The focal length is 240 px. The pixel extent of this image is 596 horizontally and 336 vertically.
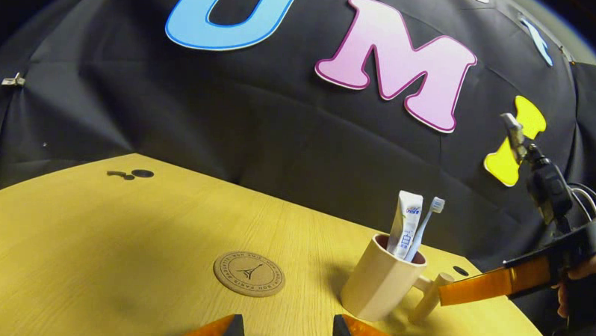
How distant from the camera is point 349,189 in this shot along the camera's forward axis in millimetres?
572

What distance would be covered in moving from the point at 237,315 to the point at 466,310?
0.450 m

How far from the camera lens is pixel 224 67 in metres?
0.466

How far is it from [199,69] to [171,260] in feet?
1.477

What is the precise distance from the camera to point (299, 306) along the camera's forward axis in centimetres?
22.8

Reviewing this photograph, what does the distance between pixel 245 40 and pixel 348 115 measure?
29.1cm

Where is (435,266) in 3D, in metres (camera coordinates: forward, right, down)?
(0.468, 0.341, 0.256)

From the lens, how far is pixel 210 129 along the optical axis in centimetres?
53.4

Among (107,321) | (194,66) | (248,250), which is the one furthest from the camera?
(194,66)

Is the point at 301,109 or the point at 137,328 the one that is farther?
the point at 301,109

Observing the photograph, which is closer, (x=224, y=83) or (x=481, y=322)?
(x=481, y=322)

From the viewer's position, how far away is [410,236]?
240 mm

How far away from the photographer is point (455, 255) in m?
0.613

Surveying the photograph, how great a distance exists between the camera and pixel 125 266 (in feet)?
0.616

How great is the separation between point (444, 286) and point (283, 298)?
189 mm

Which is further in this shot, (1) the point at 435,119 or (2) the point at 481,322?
(1) the point at 435,119

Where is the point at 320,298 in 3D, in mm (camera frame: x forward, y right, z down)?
(254, 29, 183)

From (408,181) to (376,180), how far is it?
0.086m

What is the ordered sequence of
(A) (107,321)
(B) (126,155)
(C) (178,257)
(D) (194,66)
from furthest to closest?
(B) (126,155) > (D) (194,66) > (C) (178,257) > (A) (107,321)

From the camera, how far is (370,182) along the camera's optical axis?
1.825 feet

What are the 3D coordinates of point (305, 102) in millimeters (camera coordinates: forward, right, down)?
(495, 17, -161)

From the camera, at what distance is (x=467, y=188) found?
536mm

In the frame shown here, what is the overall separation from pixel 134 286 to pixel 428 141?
0.615m
